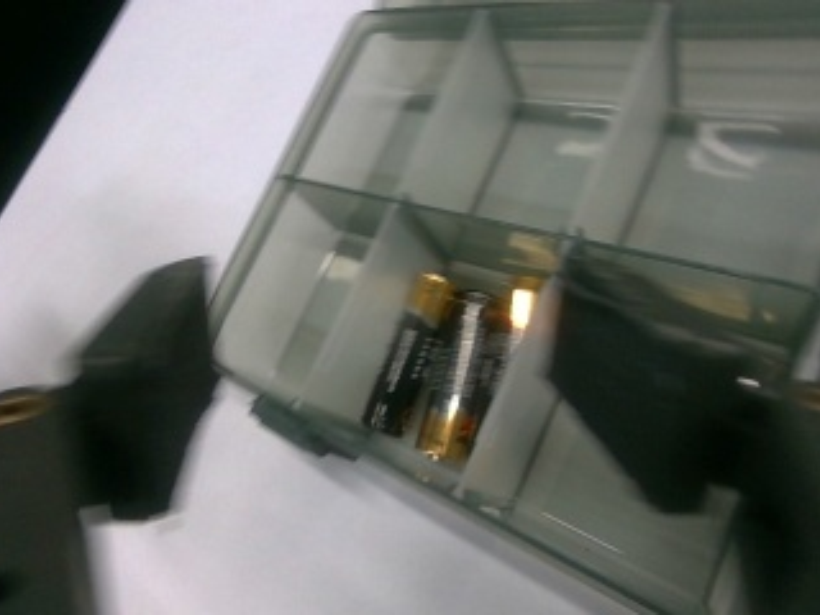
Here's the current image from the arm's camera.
How wide does the hand have to open to take the cylindrical battery at pixel (385,416)?
-> 12 mm
How far does the camera sit from the cylindrical battery at pixel (385,416)?
A. 165 mm
B. 80 mm
-> A
From end to end, how long is the cylindrical battery at pixel (385,416)?
A. 48 mm
B. 23 mm
C. 100 mm
-> A
